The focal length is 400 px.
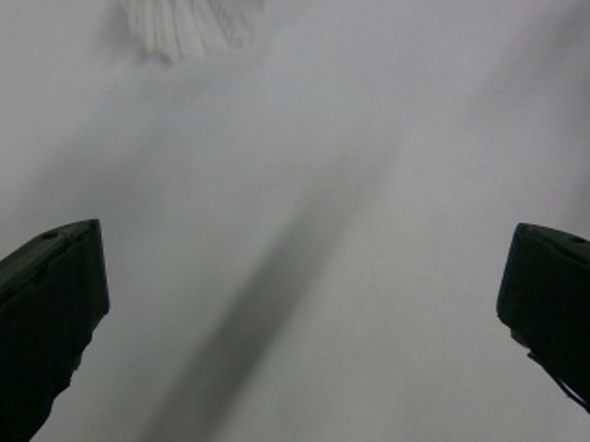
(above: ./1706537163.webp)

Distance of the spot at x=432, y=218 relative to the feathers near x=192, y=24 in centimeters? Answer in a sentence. The real-world distance between the feathers near x=192, y=24 and the spot at x=432, y=218 is approximately 14.6 centimetres.
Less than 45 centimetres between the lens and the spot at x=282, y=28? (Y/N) Y.
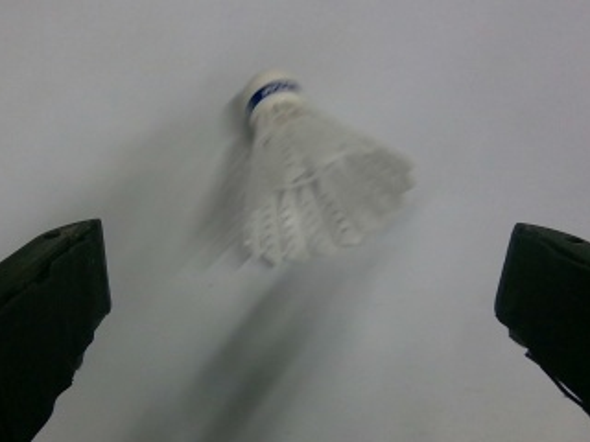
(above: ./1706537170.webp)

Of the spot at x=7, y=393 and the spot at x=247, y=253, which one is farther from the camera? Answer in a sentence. Checking the spot at x=247, y=253 against the spot at x=7, y=393, the farther from the camera turns out to be the spot at x=247, y=253.
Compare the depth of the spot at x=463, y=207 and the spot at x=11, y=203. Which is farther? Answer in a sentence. Of the spot at x=463, y=207 and the spot at x=11, y=203, the one sitting further away is the spot at x=463, y=207.
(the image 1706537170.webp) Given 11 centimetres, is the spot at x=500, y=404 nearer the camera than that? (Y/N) N.
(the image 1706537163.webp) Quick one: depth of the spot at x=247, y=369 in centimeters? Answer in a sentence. The spot at x=247, y=369 is at a depth of 16.8 centimetres.
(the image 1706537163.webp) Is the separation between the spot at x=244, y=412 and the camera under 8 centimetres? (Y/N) N.
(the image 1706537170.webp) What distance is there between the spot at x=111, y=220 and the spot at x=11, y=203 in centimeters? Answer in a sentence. A string stretched from the spot at x=111, y=220 to the spot at x=11, y=203 would measure 4.1 centimetres.
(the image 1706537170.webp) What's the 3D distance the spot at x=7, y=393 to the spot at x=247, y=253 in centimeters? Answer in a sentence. The distance of the spot at x=7, y=393 from the spot at x=247, y=253 is about 11.1 centimetres.
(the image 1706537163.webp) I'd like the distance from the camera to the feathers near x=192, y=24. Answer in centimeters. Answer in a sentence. From the look of it, the feathers near x=192, y=24 are 18.7 centimetres from the camera.
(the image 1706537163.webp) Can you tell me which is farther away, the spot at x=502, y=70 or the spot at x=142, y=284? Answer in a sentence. Comparing the spot at x=142, y=284 and the spot at x=502, y=70, the more distant object is the spot at x=502, y=70.
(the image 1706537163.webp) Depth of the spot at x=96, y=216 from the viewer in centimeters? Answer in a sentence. The distance from the camera to the spot at x=96, y=216 is 16.7 centimetres.
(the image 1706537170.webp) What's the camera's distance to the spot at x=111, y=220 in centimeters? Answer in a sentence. Measured from the camera, the spot at x=111, y=220 is 16.0 centimetres away.
